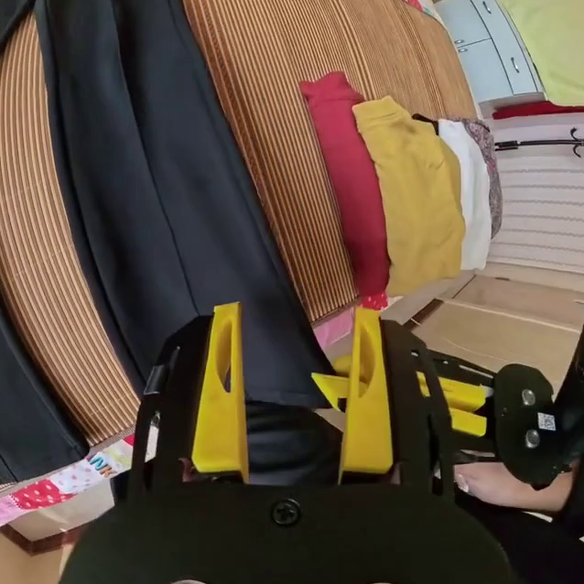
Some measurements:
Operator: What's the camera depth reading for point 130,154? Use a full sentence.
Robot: The camera sees point 130,154 at a depth of 27.9 cm.
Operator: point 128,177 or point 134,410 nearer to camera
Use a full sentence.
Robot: Between point 128,177 and point 134,410, the lens is nearest to point 128,177.
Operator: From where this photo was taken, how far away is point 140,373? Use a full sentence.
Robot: The depth of point 140,373 is 32.2 cm.
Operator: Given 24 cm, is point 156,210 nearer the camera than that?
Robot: no
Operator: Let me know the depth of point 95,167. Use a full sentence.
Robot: From the lens, point 95,167 is about 26.1 cm away.
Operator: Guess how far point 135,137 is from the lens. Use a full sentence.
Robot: The camera sees point 135,137 at a depth of 27.3 cm.
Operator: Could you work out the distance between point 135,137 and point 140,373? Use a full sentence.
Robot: The distance of point 135,137 from point 140,373 is about 32.5 cm.
